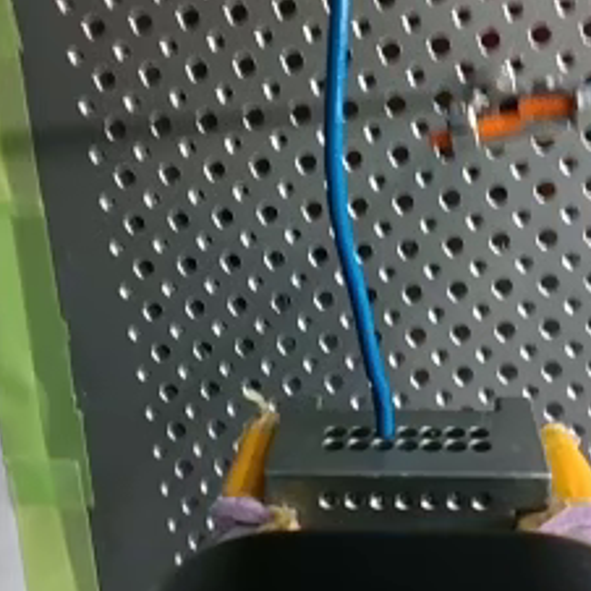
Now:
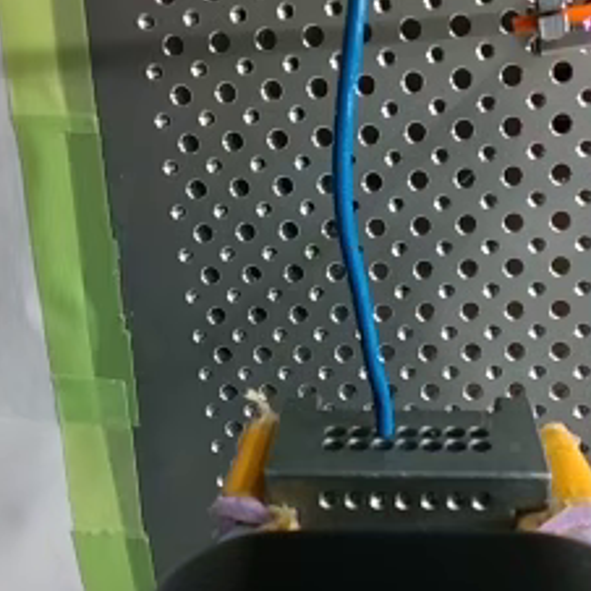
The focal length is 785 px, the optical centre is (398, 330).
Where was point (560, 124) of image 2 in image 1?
[497, 195]
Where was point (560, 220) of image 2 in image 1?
[503, 289]
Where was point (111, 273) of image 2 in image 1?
[60, 353]
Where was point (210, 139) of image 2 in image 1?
[156, 220]
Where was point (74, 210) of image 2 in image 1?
[21, 293]
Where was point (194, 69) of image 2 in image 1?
[138, 152]
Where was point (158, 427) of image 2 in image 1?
[113, 505]
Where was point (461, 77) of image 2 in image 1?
[399, 154]
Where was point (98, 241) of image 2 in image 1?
[46, 323]
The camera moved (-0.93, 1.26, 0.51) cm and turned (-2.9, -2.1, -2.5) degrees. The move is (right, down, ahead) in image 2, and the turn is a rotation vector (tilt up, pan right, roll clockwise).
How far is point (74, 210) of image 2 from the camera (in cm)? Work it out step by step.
Match in image 1: (21, 293)
Lens distortion: small
Corrected for the turn = (21, 293) rotated by (2.9, 2.1, 2.5) degrees = (57, 238)
Parallax in y = 238 − 210 = 28 px
Pixels from centre = 238 − 330 = -92 px
Depth = (focal length × move down − pixels from centre × move ahead) / parallax = (785 × 1.26 − (-92) × 0.51) / 28 = (989.1 − (-46.92)) / 28 = 1036.02 / 28 = 37.0 cm
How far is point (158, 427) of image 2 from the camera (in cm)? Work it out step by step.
Match in image 1: (113, 505)
Lens distortion: small
Corrected for the turn = (113, 505) rotated by (2.9, 2.1, 2.5) degrees = (141, 450)
Parallax in y = 450 − 427 = 23 px
Pixels from centre = 450 − 330 = 120 px
Depth = (focal length × move down − pixels from centre × move ahead) / parallax = (785 × 1.26 − 120 × 0.51) / 23 = (989.1 − 61.2) / 23 = 927.9 / 23 = 40.3 cm
